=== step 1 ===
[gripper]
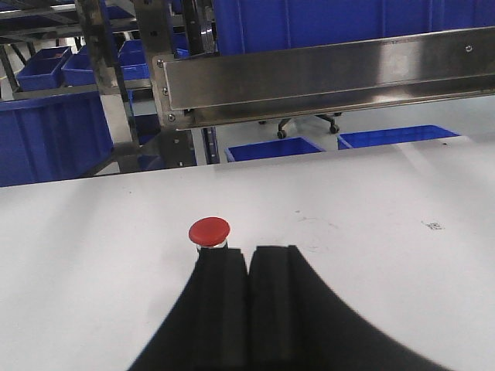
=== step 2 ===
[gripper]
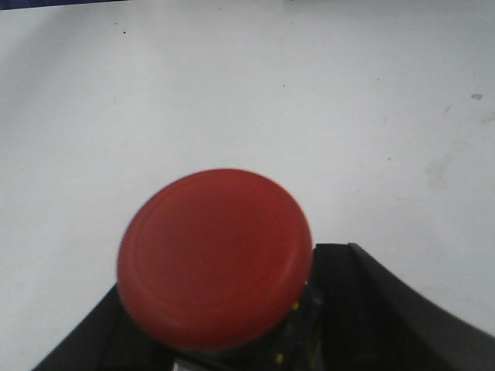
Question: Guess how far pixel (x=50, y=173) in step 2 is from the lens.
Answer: 207 millimetres

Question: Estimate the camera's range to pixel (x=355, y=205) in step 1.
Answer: 479 millimetres

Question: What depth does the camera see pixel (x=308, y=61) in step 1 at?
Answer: 547 millimetres

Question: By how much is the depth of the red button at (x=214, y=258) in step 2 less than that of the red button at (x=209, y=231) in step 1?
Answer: 277 millimetres

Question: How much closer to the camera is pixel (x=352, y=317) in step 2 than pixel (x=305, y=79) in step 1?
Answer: 473 millimetres

